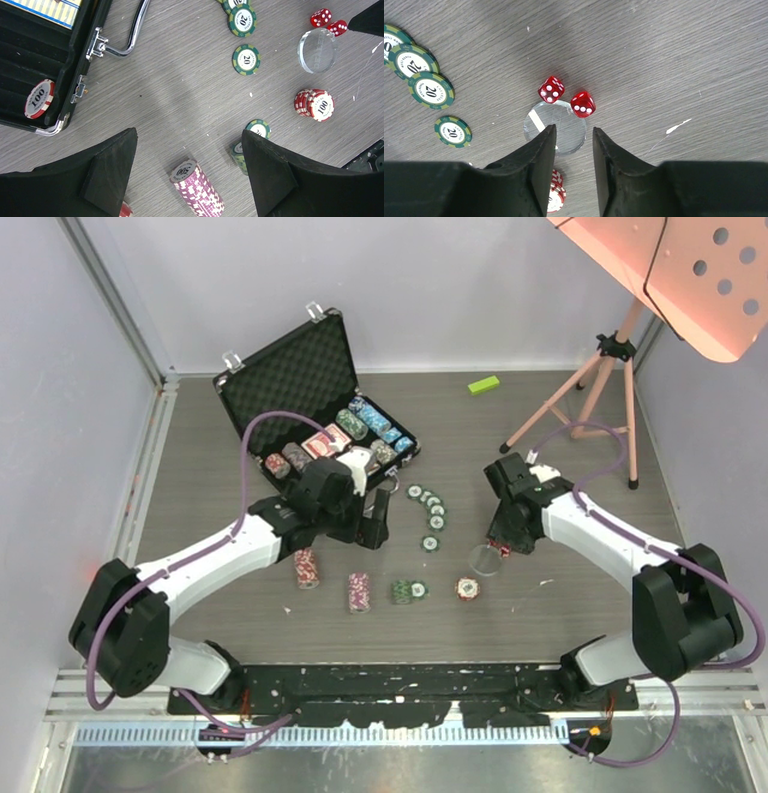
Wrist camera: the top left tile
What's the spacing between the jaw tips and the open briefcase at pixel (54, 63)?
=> 15.6 centimeters
